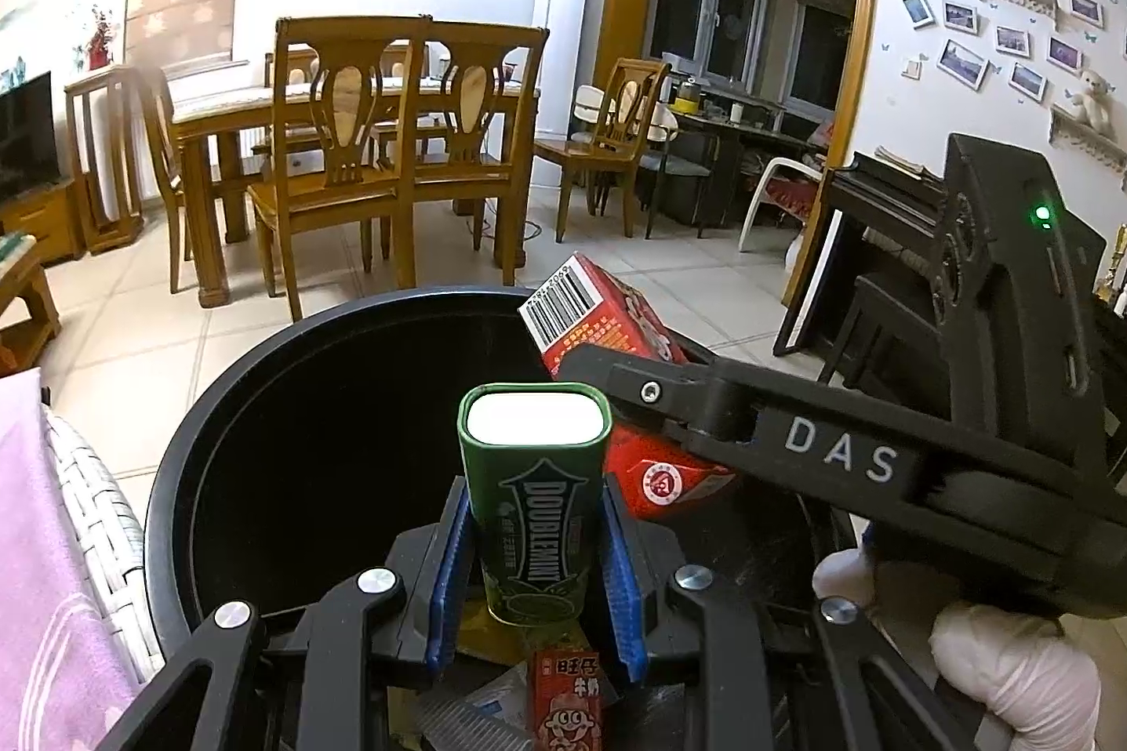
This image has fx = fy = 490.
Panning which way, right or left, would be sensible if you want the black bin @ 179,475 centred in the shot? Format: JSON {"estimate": "left"}
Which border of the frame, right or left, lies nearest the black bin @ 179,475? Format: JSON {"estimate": "left"}
